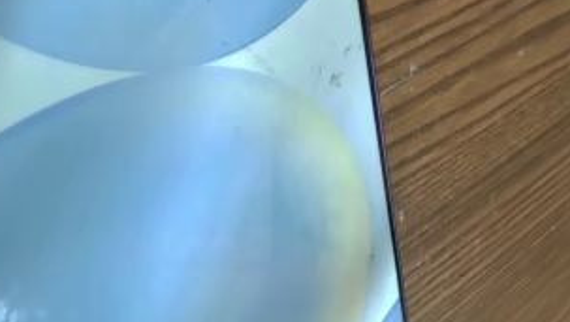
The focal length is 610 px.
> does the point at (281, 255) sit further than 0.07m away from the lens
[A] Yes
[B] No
[A] Yes
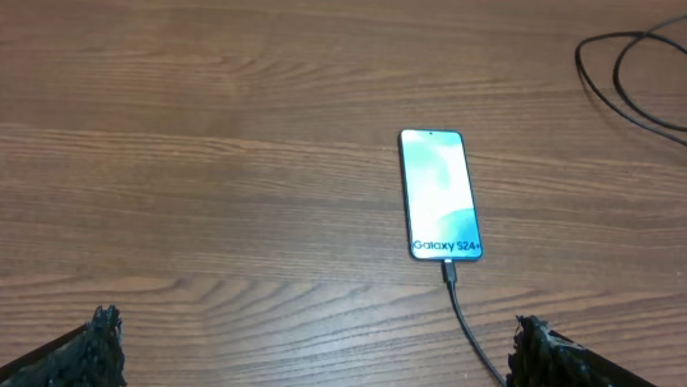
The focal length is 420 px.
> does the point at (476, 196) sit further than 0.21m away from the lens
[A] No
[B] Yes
[B] Yes
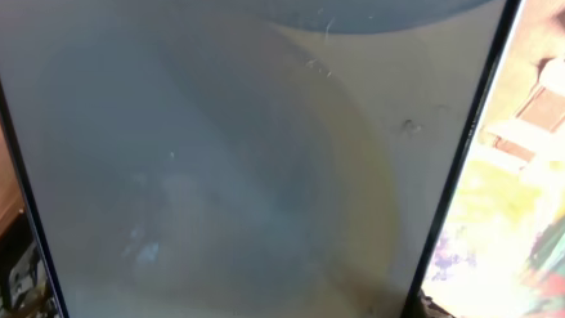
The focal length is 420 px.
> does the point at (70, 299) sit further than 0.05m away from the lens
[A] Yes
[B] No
[A] Yes
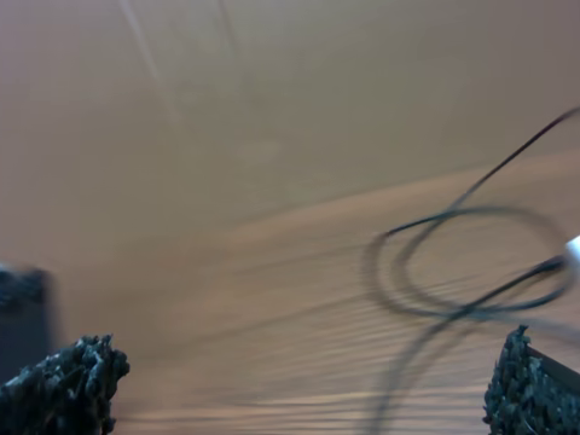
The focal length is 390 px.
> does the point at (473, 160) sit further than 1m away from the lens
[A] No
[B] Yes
[A] No
